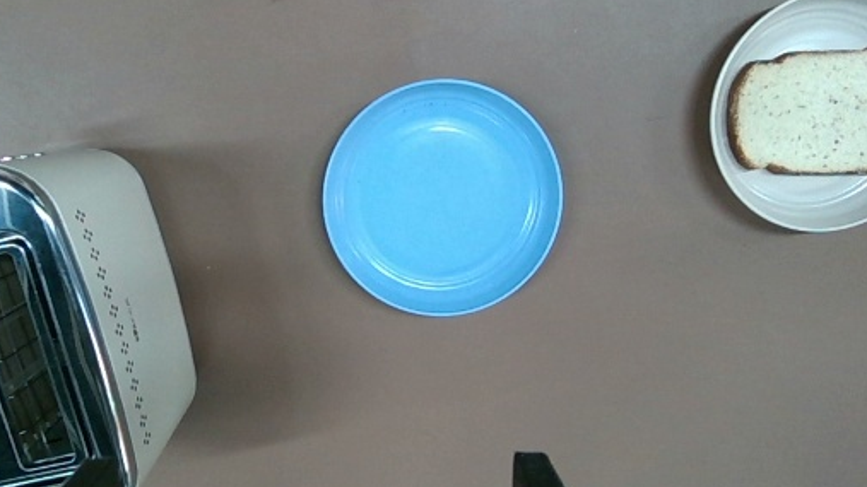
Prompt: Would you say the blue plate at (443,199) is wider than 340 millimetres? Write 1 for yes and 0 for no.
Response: 0

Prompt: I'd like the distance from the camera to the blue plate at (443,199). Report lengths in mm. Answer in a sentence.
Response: From the viewpoint of this photo, the blue plate at (443,199) is 565 millimetres away.

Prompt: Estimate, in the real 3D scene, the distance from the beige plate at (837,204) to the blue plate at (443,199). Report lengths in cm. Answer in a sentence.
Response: Measured in 3D, the distance from the beige plate at (837,204) to the blue plate at (443,199) is 33.7 centimetres.

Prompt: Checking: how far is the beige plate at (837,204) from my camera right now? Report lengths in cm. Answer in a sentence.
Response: The distance between the lens and the beige plate at (837,204) is 56.3 centimetres.

